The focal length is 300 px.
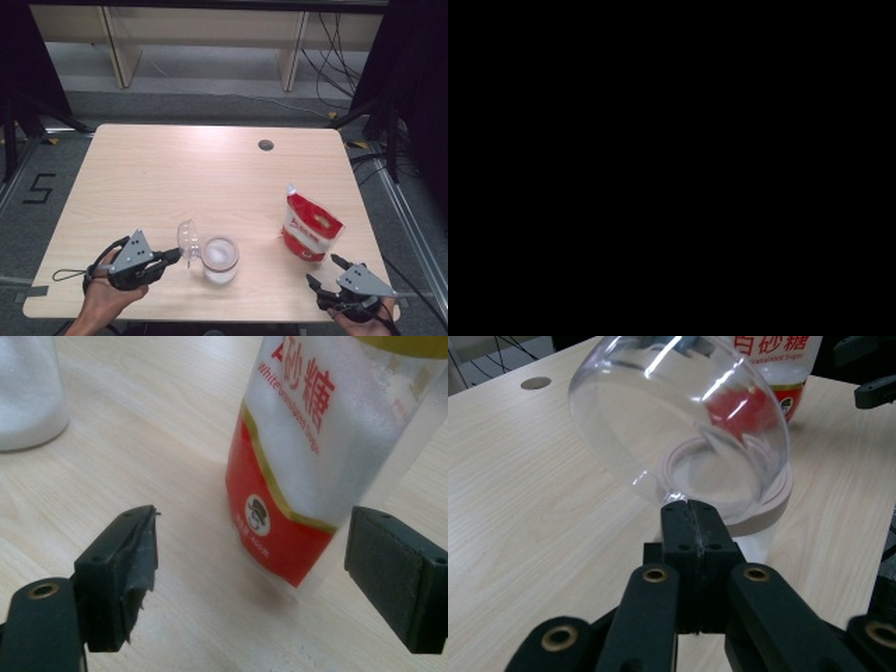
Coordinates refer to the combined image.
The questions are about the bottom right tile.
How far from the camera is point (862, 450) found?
1.138 ft

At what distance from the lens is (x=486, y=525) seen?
0.273 metres

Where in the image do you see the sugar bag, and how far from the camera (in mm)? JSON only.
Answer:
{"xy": [779, 363], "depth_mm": 307}

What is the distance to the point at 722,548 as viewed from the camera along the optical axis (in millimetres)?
81

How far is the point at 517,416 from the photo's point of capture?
0.412 metres

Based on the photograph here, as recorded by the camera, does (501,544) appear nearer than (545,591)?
No

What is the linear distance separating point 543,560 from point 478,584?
5.1 cm

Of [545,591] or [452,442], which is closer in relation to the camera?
[545,591]

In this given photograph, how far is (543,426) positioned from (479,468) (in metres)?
0.099

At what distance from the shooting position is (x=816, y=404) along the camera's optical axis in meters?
0.424

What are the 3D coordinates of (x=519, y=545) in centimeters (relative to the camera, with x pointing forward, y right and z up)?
(25.8, -13.3, -3.6)

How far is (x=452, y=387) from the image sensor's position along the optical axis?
1385 mm

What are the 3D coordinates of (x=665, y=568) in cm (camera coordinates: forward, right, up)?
(7.4, -0.2, -1.6)

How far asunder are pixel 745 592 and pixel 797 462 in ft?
0.979

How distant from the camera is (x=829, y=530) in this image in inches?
10.47

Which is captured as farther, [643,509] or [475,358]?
[475,358]

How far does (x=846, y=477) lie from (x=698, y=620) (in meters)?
0.292

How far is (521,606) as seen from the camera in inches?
8.62
